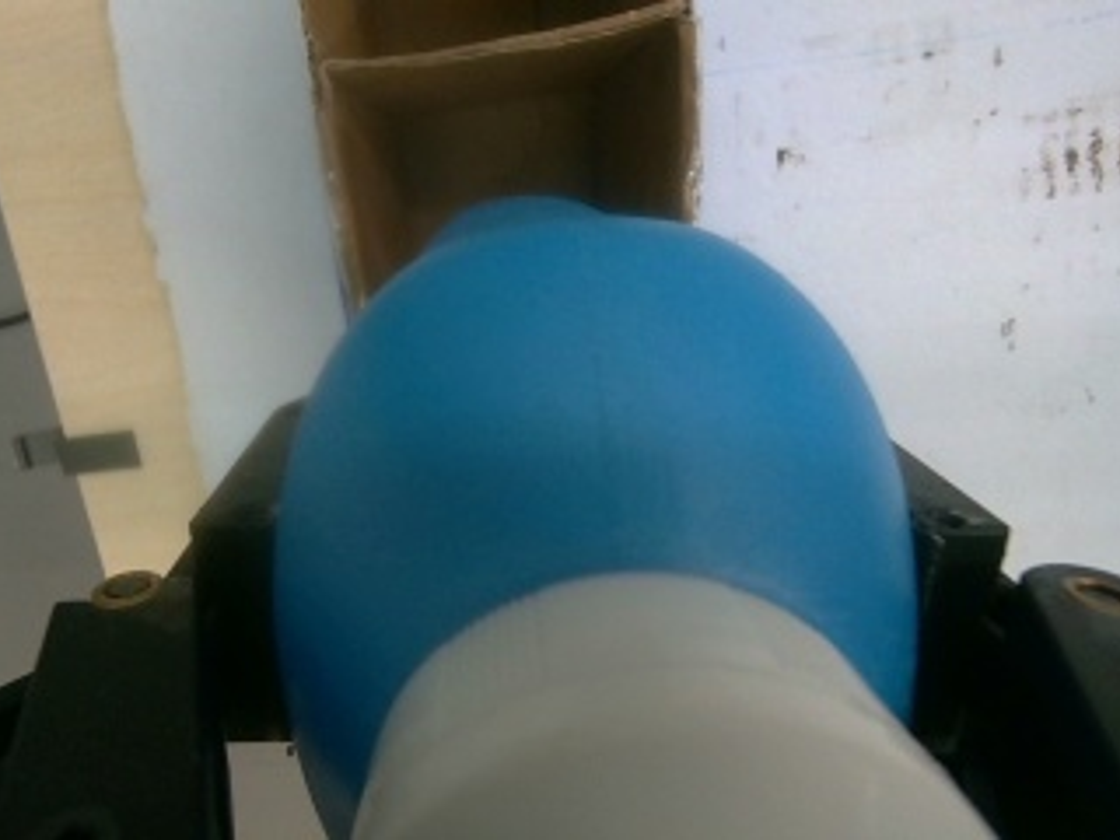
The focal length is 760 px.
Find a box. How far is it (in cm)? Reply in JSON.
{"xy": [442, 138], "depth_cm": 35.3}
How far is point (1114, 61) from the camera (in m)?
0.34
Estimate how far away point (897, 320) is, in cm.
37.5
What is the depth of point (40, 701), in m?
0.06
